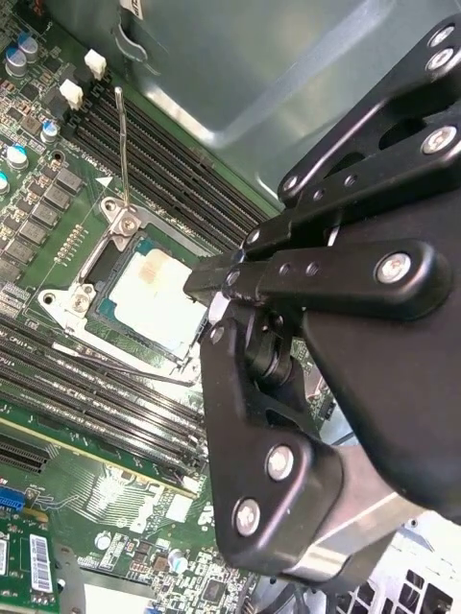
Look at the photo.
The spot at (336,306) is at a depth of 75 mm.
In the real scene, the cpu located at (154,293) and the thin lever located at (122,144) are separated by 79 mm, point to point.
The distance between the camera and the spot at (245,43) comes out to 156 mm.
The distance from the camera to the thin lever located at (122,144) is 197 mm.
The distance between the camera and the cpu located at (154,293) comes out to 200 mm.
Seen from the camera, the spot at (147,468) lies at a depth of 184 mm.
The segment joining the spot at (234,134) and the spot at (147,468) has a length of 181 mm.
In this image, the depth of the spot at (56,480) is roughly 184 mm.
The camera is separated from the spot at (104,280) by 194 mm.
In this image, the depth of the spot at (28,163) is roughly 179 mm.
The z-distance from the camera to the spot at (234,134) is 208 mm.
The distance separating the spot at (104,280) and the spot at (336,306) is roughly 147 mm.
